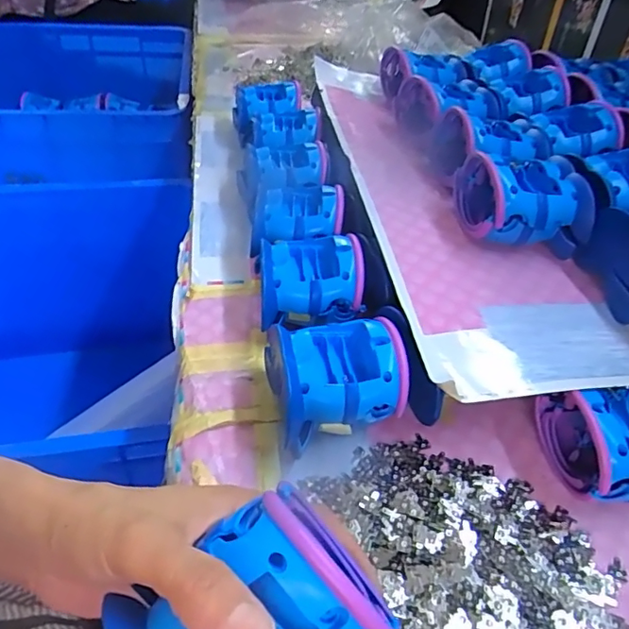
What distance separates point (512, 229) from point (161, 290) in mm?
659

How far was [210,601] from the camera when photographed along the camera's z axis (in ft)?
0.580

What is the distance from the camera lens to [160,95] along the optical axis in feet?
4.277

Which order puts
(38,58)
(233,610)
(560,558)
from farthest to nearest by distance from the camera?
(38,58), (560,558), (233,610)

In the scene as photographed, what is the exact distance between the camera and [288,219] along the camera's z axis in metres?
0.502

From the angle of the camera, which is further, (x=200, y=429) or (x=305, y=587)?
(x=200, y=429)

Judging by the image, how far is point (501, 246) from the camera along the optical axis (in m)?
0.450

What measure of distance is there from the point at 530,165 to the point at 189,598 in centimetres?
42.5

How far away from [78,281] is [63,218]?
0.123m

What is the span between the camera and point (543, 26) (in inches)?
44.69

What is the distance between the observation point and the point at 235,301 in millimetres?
488

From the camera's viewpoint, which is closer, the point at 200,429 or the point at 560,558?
the point at 560,558

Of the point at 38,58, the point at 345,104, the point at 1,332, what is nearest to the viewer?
the point at 345,104

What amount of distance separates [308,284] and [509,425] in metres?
0.189

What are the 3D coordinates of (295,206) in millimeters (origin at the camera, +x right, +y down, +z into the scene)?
(-20, -109, 537)

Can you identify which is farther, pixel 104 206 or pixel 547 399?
pixel 104 206

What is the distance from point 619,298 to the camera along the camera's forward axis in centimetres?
39.8

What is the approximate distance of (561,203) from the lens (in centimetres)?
42.7

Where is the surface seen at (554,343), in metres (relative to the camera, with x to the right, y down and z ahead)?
(0.170, 0.020, 0.377)

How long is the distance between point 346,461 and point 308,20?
1.142m

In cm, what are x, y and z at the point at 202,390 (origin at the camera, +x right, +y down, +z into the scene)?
(-8.6, 5.9, 41.0)

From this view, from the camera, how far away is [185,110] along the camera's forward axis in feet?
3.023
